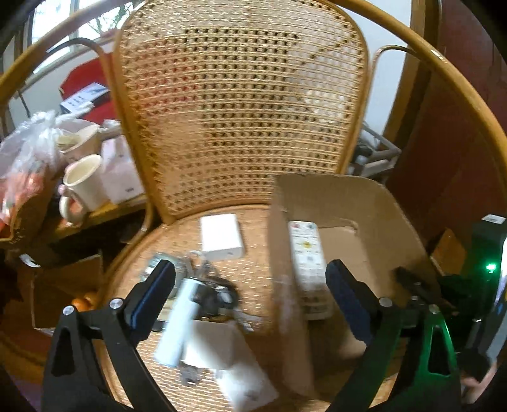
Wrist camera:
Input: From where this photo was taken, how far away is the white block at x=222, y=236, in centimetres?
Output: 27.2
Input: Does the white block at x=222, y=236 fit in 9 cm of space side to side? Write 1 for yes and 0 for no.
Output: 1
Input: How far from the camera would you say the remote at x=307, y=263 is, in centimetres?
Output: 24.5
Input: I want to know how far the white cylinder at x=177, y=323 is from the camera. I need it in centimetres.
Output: 17.7
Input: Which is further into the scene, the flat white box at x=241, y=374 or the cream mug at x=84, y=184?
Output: cream mug
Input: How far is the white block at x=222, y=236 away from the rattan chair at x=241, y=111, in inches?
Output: 7.1
